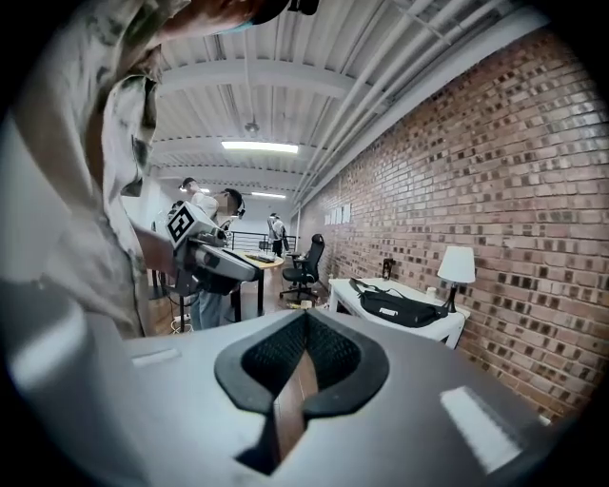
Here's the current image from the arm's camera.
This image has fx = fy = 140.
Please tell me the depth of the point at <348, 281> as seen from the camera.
Estimated at 1096 millimetres.
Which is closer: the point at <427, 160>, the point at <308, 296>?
The point at <427, 160> is in front.
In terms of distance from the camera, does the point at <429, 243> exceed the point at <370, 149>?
no
